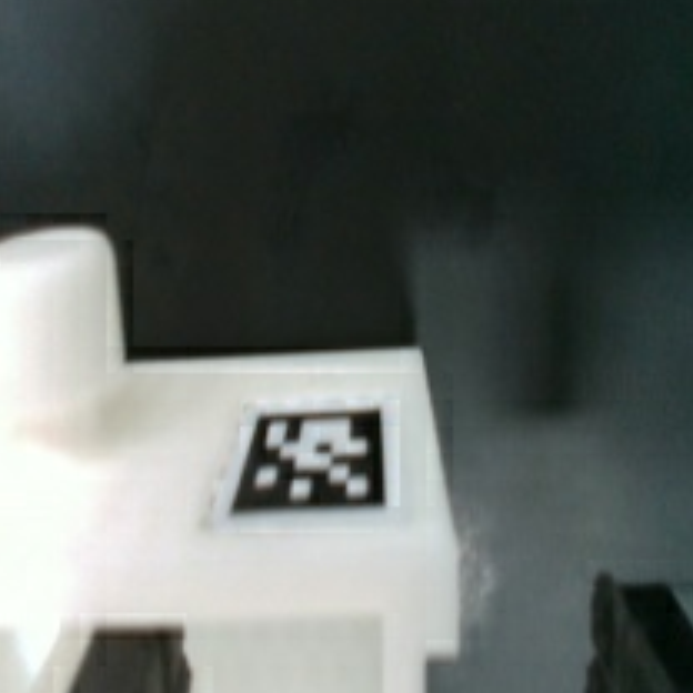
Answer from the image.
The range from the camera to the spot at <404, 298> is 99 millimeters.
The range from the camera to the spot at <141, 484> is 72 millimeters.
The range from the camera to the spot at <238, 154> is 94 millimeters.
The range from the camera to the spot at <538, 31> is 89 millimeters.
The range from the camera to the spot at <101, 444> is 80 millimeters.
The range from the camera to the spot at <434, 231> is 96 millimeters.
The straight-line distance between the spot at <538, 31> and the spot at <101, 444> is 80 millimeters.
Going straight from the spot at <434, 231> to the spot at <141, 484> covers 55 millimeters.
